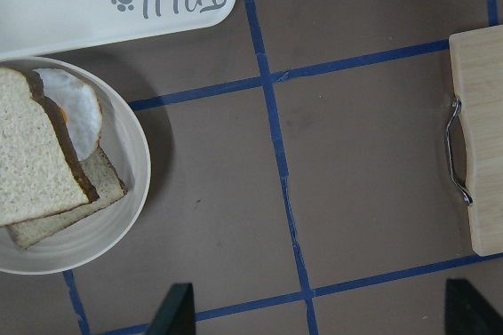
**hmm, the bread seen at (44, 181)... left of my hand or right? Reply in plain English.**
Horizontally, the bread seen at (44, 181) is offset from the gripper to the left.

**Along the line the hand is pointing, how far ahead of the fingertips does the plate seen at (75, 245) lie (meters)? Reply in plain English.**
The approach-axis offset between the TCP and the plate seen at (75, 245) is 0.244 meters.

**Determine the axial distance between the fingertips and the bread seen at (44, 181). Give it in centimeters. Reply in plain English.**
Projected onto the approach axis, the distance from the fingertips to the bread seen at (44, 181) comes to 19.9 centimeters.

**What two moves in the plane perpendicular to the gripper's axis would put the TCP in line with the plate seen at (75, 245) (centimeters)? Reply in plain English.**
The sideways and vertical offset from the gripper's axis to the plate seen at (75, 245) is 22.2 centimeters left and 7.4 centimeters down.

